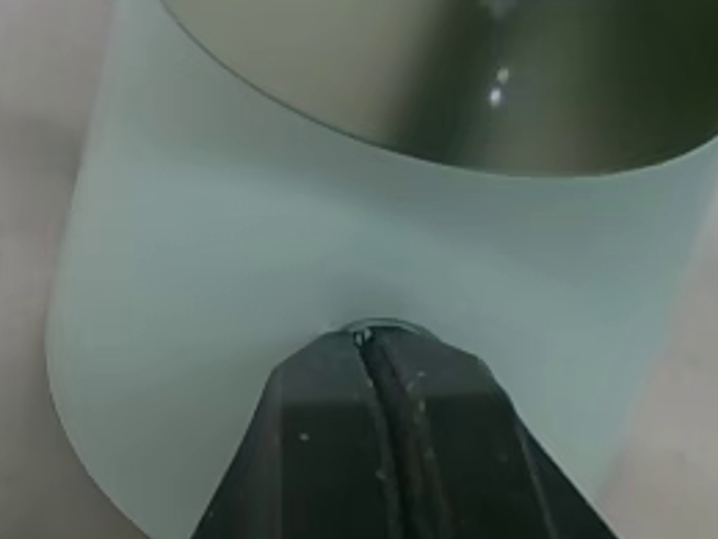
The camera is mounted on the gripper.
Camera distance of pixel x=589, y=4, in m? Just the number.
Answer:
0.080
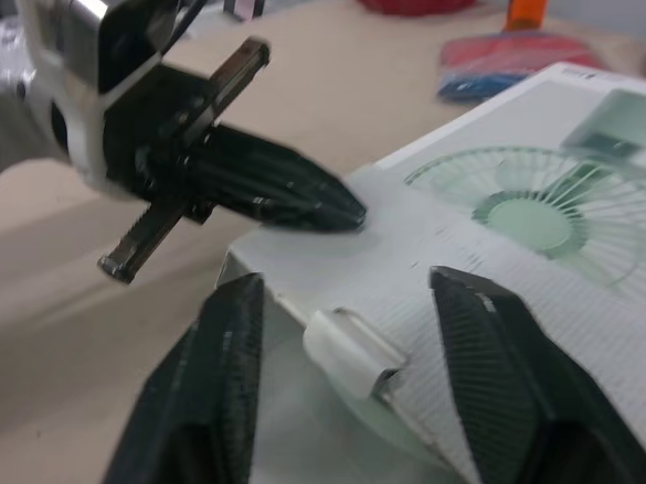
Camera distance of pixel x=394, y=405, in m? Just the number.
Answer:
0.120
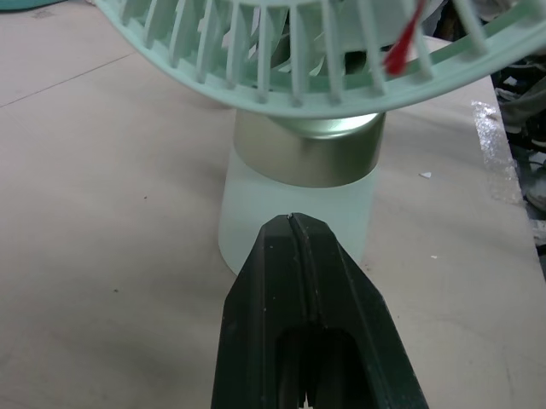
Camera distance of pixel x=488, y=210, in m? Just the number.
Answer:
0.240
